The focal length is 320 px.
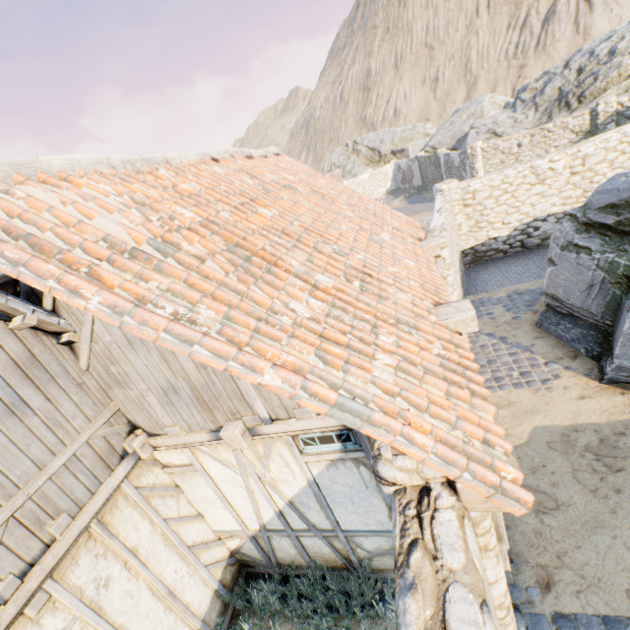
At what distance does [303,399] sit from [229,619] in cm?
489

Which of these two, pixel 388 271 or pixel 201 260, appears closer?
pixel 201 260

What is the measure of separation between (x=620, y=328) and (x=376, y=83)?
7418cm

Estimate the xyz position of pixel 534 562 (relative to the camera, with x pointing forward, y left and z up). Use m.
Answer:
(3.95, -2.75, -3.10)

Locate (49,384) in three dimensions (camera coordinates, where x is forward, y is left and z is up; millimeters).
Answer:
(3059, 2576, -674)

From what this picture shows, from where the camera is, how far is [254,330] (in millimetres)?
2164

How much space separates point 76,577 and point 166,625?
4.82 ft

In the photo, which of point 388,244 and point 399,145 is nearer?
point 388,244

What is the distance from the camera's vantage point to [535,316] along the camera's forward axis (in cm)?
808

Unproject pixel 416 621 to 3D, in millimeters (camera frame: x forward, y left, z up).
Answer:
(1579, -511, -1537)

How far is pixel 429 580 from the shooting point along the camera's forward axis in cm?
170

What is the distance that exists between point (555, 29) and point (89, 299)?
204ft

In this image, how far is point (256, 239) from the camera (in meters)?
3.27

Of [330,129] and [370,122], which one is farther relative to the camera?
[330,129]

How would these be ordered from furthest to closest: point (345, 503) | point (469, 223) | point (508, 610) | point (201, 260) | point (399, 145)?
point (399, 145) → point (469, 223) → point (345, 503) → point (508, 610) → point (201, 260)

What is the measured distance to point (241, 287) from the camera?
2.45 metres

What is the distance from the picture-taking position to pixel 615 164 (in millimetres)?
9859

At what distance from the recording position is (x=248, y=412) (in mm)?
3207

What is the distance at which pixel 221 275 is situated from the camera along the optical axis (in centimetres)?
247

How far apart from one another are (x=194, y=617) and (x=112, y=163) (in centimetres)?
558

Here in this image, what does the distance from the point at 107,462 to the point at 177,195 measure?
2.97 m

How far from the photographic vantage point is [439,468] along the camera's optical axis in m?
1.93

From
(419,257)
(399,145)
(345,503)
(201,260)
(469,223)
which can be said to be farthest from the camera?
(399,145)
